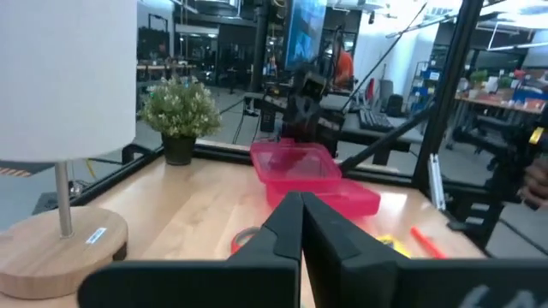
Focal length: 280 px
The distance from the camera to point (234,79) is 4.67 meters.
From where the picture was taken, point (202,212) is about 0.51 meters away.
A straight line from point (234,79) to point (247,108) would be 3.60 meters long.
